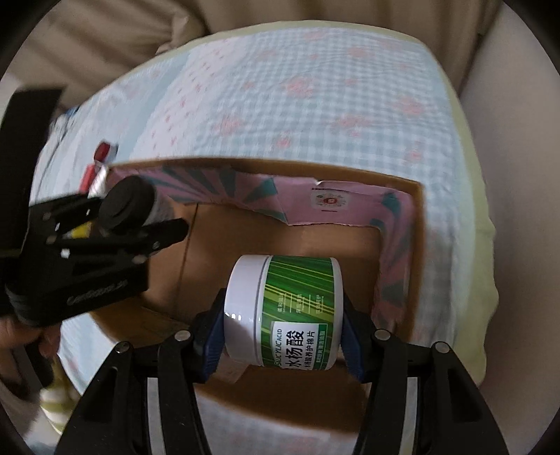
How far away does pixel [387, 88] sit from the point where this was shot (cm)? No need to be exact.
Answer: 23 centimetres
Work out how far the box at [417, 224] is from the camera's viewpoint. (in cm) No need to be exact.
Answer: 11 centimetres
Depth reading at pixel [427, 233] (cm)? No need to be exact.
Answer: 19 centimetres
